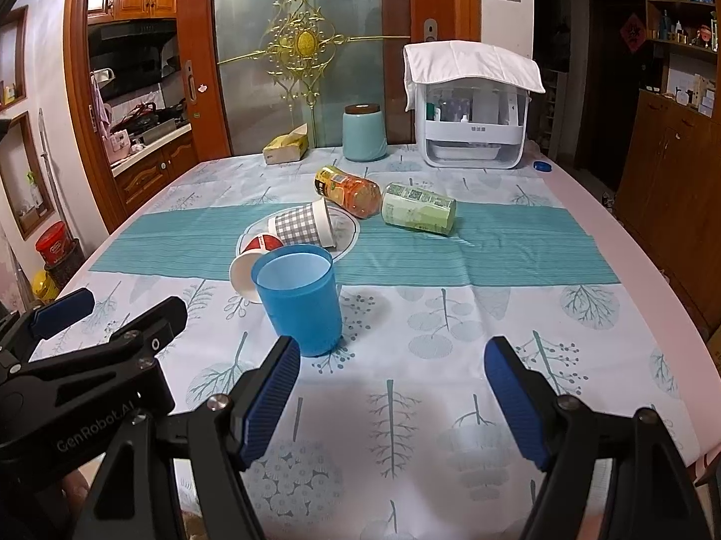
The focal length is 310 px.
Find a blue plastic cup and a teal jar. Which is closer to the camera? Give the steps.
Blue plastic cup: pixel (295, 278), depth ≈ 26.0 cm
Teal jar: pixel (364, 141), depth ≈ 70.3 cm
Comparison: 26.0 < 70.3
Closer to the camera: blue plastic cup
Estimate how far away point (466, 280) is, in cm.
38.2
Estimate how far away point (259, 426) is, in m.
0.074
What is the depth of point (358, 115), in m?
0.665
